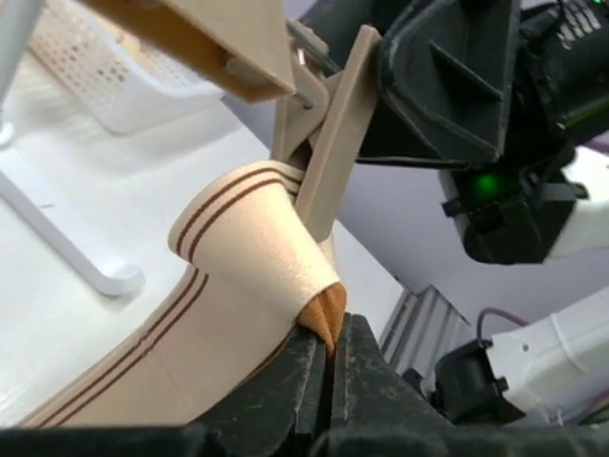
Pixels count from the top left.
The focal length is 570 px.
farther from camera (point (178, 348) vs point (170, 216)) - point (170, 216)
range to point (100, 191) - 56 cm
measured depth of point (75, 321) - 45 cm
